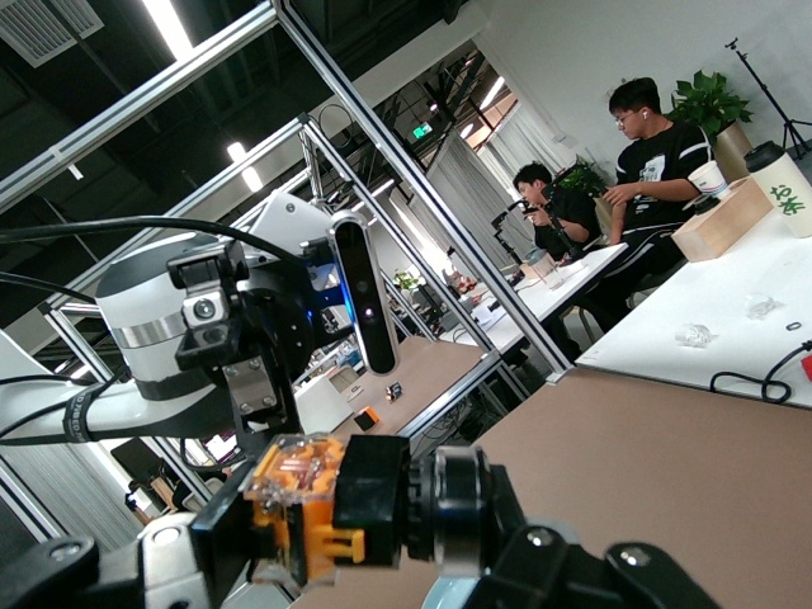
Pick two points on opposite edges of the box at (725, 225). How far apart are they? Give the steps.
Actual size ≈ 9.6 cm
Opposite edges: (712, 210), (737, 240)
Apparent size = √((737 − 712)² + (240 − 210)²) = 39 px
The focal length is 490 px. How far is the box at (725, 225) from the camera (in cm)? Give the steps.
Depth = focal length × actual size / apparent size = 490 × 9.6 / 39 = 120.6 cm
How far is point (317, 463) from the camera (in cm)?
14.2
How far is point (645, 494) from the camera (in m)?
0.67
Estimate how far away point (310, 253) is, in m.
0.29
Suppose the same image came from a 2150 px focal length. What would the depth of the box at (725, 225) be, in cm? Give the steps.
Depth = focal length × actual size / apparent size = 2150 × 9.6 / 39 = 529.2 cm
